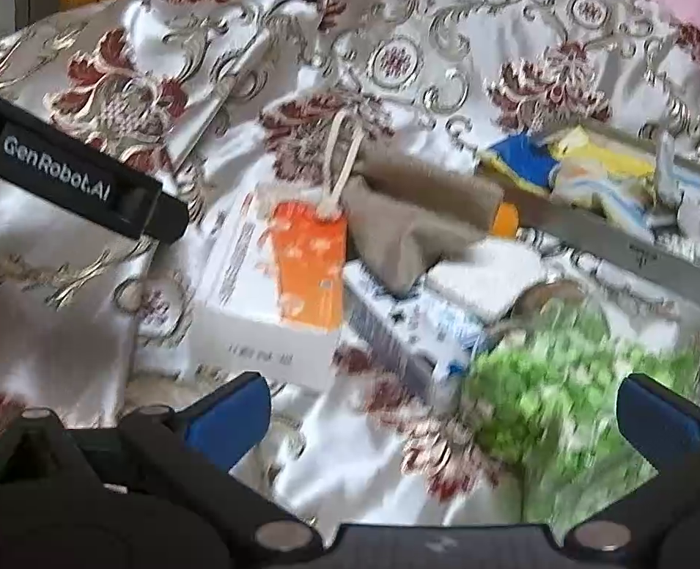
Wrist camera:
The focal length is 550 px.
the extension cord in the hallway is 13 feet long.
Give the depth of the grey metal tray at (x=658, y=258) relative to the camera. -> The camera's distance to the grey metal tray at (x=658, y=258) comes out to 14.7 inches.
For the log: distance between the beige drawstring pouch at (x=416, y=220) and the grey metal tray at (x=658, y=258)? -> The grey metal tray at (x=658, y=258) lies at a distance from the beige drawstring pouch at (x=416, y=220) of about 7.9 inches.
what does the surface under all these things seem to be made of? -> it seems to be a shiny, satiny fabric.
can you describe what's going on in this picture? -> a gripper with blue-tipped jaws is held over a bunch of items on a shiny patterned cloth. there's a white and orange box, some brownish fabric, a blue and white package, and something leafy and green. a tray with colourful crumpled stuff sits off to the right.
Is the spot at pixel (x=688, y=338) at less than 6 inches from the camera? Yes or no? -> No.
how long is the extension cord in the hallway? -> it's 13 feet long.
Quick one: depth of the beige drawstring pouch at (x=416, y=220)? -> The range from the camera to the beige drawstring pouch at (x=416, y=220) is 13.1 inches.
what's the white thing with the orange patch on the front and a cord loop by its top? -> it looks like a white box or carton with an orange design on it.
